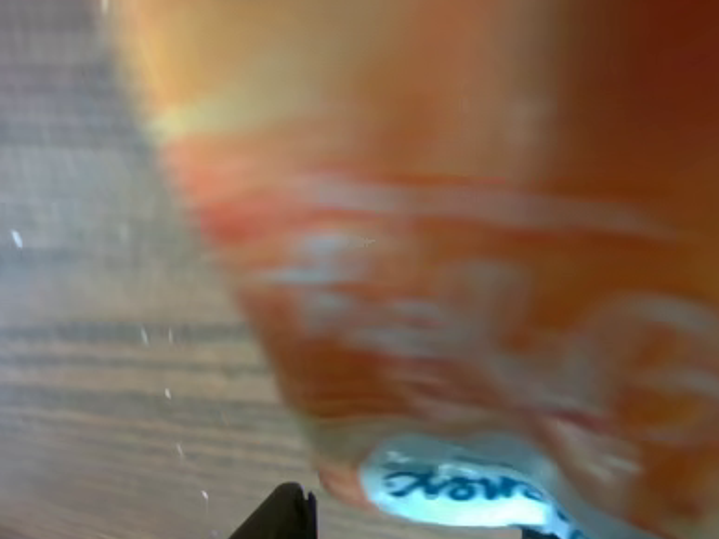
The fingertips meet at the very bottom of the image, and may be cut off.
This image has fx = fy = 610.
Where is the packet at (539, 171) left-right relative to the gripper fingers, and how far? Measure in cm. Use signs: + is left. -1.2
